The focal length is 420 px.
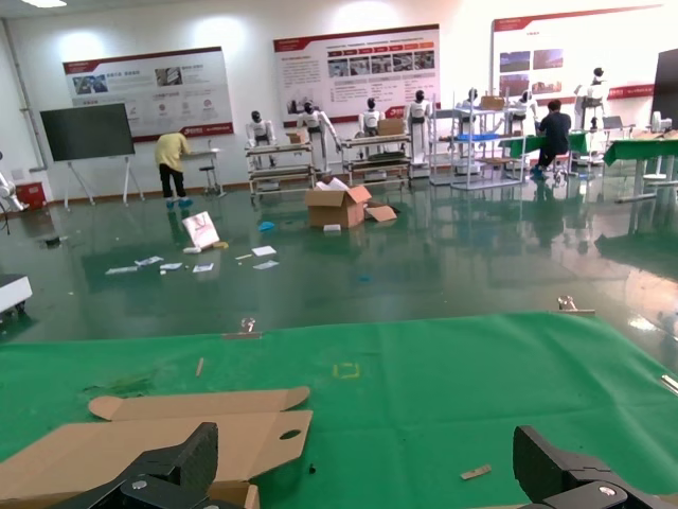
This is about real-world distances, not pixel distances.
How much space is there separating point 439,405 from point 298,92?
6.42 metres

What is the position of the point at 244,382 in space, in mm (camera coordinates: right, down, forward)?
(-146, 187, 621)

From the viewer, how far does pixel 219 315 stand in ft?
9.34

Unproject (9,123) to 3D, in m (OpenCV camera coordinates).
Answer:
(-4.680, -1.879, 5.779)

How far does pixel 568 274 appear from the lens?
3.11m

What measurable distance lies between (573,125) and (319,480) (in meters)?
7.10

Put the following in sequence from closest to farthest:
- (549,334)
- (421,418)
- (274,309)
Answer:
(421,418)
(549,334)
(274,309)

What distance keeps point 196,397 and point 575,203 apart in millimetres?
5563

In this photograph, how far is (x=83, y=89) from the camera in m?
5.96

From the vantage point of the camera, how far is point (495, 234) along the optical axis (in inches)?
165.17

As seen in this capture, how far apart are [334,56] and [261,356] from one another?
631.5 centimetres

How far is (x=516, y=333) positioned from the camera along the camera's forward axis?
2.246 ft

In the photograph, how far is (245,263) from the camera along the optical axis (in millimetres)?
3860

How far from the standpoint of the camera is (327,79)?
6273 mm

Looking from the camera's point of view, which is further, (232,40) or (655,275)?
(232,40)

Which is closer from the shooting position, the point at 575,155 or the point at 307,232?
the point at 307,232

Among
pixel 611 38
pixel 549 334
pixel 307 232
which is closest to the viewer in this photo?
pixel 549 334

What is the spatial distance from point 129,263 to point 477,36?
18.415 feet

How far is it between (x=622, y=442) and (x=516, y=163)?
21.789ft

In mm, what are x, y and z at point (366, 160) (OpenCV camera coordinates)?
(403, -1574, 6794)

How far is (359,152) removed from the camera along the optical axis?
6.85 metres

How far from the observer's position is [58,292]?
3.46 metres

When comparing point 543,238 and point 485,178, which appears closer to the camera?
point 543,238
